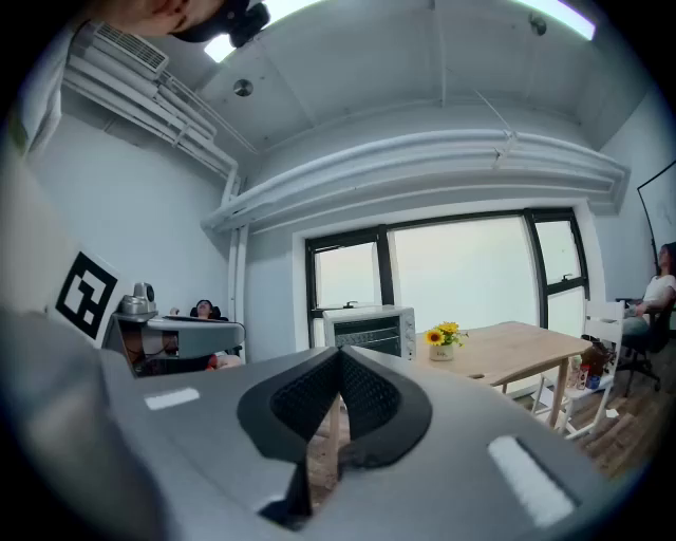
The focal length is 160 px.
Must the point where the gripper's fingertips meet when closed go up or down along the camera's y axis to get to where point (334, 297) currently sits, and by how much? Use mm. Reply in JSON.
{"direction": "down", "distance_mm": 291}

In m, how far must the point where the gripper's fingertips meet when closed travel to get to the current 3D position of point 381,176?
1.33

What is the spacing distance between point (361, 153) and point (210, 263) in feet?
6.65

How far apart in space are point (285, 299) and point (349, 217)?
1051 mm

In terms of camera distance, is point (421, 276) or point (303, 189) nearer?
point (303, 189)

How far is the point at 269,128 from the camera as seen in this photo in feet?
5.22

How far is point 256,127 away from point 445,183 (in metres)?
2.33

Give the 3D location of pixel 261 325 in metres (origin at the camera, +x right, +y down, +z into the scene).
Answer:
(-0.929, 0.679, 1.668)

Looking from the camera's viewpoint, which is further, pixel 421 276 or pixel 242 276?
pixel 242 276

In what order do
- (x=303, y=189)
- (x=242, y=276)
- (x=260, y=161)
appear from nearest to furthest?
1. (x=303, y=189)
2. (x=242, y=276)
3. (x=260, y=161)

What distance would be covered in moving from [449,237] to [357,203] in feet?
3.26

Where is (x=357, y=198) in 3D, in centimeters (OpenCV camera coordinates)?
(15.1, -67.1, 147.2)

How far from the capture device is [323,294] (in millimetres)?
1839

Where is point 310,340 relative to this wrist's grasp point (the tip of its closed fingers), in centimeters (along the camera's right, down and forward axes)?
(-35.6, 78.5, 159.7)

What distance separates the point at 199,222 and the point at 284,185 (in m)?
1.33

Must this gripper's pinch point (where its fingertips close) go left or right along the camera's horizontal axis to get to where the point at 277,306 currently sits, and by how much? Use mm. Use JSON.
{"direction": "left", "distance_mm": 687}

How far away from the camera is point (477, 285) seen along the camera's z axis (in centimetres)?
127.6

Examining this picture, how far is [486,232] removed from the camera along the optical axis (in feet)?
4.24

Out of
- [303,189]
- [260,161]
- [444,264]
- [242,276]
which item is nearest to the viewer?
[303,189]

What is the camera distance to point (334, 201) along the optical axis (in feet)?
5.08

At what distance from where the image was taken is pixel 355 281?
172.4cm

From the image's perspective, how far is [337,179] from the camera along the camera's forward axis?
1.19 metres

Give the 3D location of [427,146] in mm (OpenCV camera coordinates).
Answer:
(559, -793, 826)

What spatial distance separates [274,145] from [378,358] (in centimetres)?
272.5

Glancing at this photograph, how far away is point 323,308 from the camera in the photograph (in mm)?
1793

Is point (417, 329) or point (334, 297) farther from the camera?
point (334, 297)

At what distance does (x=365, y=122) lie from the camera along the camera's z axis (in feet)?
4.69
